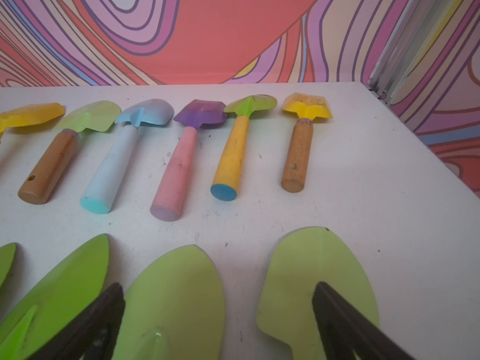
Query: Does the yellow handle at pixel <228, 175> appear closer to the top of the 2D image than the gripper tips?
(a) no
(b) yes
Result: b
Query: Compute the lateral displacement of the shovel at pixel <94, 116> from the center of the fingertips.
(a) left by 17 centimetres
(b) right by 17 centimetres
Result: a
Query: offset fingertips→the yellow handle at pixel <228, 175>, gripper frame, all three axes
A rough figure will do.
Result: right by 1 centimetre, up by 1 centimetre, forward by 10 centimetres
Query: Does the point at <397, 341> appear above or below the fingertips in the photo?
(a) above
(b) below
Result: b
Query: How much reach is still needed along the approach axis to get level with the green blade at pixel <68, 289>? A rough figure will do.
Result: 2 centimetres
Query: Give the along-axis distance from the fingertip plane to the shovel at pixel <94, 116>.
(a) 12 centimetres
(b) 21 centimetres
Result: b
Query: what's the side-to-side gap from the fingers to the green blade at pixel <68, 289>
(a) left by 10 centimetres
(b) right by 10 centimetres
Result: a
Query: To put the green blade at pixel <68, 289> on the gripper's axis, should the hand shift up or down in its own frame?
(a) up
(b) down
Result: b
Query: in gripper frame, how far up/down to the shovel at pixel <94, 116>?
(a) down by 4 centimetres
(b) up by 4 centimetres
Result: b
